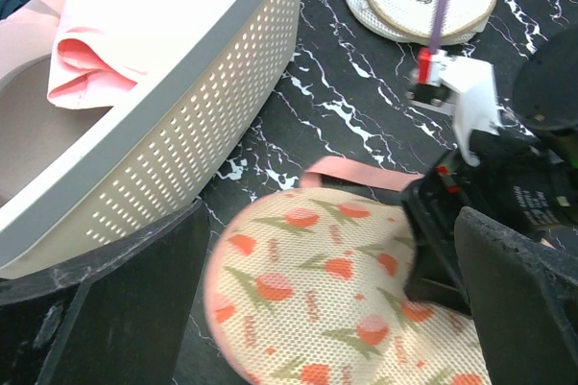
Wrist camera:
[request] Would cropping away the left half of this picture keep the pink garment at 15,42 in view?
[reply] No
[request] Is a left pan the correct fix for the pink garment at 15,42 being off-centre?
[reply] Yes
[request] Sharing only one half of the picture, left or right, which half would mostly show the cream basket at 132,172?
[reply] Left
